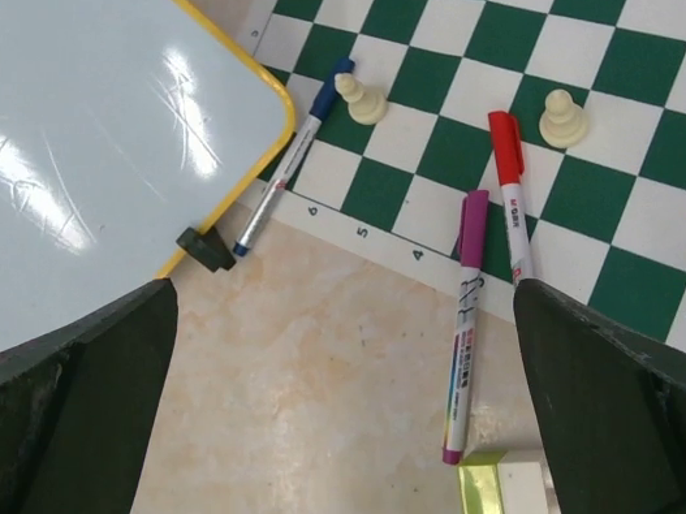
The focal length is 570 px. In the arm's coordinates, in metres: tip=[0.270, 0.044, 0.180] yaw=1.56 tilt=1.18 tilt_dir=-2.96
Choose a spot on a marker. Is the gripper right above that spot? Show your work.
Marker: at (313, 129)
Spot straight below the gripper: (477, 325)
Offset right in the picture ≈ -0.095 m
Offset up in the picture ≈ 0.121 m
Picture right, in the arm's axes = (cos(yaw), sin(yaw)) = (cos(1.56), sin(1.56)) = (0.011, 1.000)
Picture up, in the arm's axes = (-sin(yaw), cos(yaw)) = (-1.000, 0.011)
Move = offset right × picture right + offset up × picture up = -0.095 × (0.011, 1.000) + 0.121 × (-1.000, 0.011) = (-0.122, -0.094) m
Target = tip + move = (0.270, 0.044) + (-0.122, -0.094) = (0.148, -0.050) m
Distance to move = √((-0.122)² + (-0.094)²) = 0.154 m
Lined up (within 0.02 m)? 0.154 ≥ 0.02, so no
